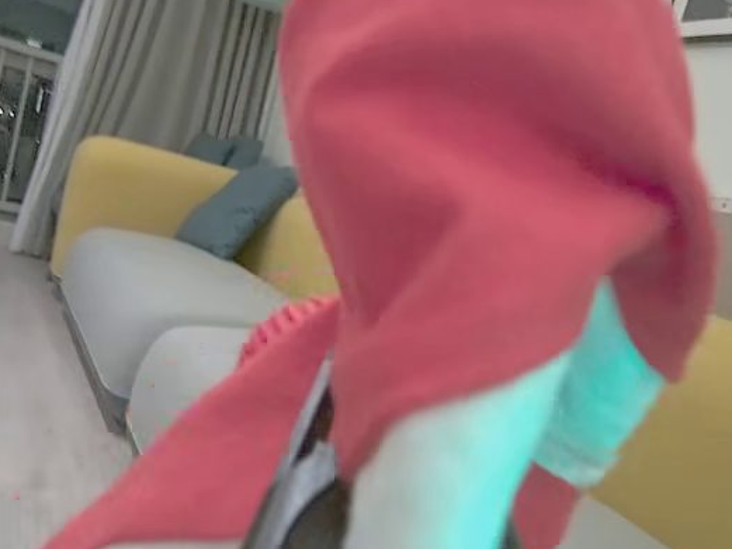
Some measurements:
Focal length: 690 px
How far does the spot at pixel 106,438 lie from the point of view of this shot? Estimated at 1684 millimetres.
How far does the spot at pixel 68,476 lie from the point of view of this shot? Estimated at 1468 millimetres.
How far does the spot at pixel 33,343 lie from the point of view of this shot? Estimated at 2192 millimetres.
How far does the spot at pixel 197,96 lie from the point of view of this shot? Estimated at 3775 millimetres.
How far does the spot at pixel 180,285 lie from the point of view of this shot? Estimated at 1778 millimetres.
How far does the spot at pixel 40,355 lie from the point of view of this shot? Estimated at 2082 millimetres.
